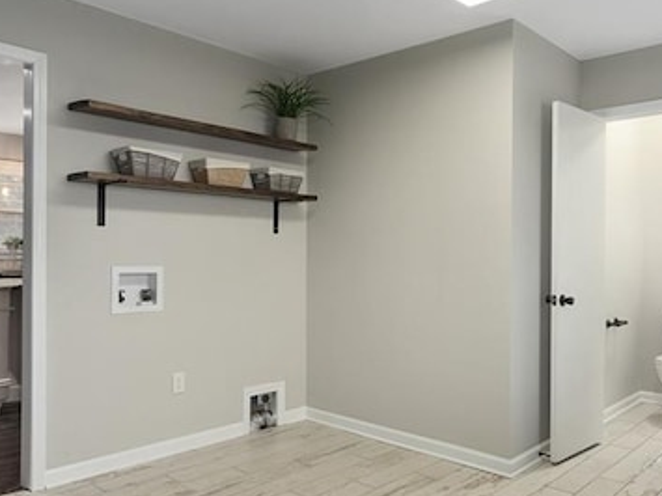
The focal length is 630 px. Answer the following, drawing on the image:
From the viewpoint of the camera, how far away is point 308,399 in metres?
4.34

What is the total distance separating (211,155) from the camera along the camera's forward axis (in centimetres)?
387

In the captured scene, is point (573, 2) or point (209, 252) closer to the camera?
point (573, 2)

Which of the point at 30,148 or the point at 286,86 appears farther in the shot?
the point at 286,86

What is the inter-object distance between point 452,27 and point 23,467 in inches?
123

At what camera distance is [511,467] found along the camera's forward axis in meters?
3.21

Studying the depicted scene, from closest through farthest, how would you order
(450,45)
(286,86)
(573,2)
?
(573,2), (450,45), (286,86)

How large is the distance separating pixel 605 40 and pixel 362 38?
139 centimetres

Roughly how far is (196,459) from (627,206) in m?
3.47

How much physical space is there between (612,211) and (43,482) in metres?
3.85

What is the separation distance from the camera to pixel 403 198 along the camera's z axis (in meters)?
3.76

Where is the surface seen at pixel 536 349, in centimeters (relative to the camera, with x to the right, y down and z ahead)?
(117, 58, 347)

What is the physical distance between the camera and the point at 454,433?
137 inches

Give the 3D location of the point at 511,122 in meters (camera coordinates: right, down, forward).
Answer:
(0.96, -0.67, 3.24)

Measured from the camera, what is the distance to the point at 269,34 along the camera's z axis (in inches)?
143

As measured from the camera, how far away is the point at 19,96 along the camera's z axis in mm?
5687

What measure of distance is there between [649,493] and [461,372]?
110 cm

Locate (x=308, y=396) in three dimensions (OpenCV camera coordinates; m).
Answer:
(-0.14, 1.02, 4.34)

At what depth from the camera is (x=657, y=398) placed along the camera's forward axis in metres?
4.63

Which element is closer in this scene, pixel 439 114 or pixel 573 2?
pixel 573 2

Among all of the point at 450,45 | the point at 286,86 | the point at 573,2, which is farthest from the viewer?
the point at 286,86

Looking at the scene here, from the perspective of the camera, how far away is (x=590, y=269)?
3.64 metres

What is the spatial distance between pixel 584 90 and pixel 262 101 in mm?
2062
